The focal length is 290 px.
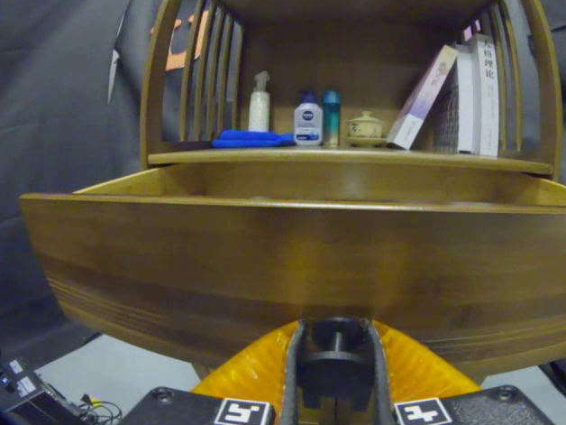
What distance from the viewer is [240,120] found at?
654 millimetres

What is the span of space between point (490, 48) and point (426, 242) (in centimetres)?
49.4

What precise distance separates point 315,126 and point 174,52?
790mm

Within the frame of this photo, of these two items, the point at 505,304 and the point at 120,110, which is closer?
the point at 505,304

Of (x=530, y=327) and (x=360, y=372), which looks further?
(x=530, y=327)

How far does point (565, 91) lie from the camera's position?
20.52 inches

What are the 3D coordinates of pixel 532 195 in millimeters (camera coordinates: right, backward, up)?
(294, -252, 24)

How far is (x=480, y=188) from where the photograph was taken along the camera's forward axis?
1.036 feet

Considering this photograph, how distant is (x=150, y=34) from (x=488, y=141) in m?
1.320

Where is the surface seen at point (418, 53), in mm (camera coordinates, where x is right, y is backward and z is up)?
(292, -520, 427)

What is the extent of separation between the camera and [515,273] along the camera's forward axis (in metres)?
0.119

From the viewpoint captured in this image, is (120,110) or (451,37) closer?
(451,37)

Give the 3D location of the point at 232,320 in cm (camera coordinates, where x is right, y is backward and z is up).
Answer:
(-3.2, -16.0, -7.3)

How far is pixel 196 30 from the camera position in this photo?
397 mm

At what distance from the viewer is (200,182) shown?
16.16 inches

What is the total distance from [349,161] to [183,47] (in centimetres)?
101.0

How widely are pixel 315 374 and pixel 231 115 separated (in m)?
0.641

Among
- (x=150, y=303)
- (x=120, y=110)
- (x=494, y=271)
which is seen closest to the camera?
(x=494, y=271)

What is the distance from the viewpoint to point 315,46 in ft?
1.876

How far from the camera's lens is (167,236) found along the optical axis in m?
0.152

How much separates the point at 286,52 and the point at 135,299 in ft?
2.153

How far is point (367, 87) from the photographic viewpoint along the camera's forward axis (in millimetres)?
576

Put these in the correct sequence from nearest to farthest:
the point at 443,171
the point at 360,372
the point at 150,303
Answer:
the point at 360,372 → the point at 150,303 → the point at 443,171
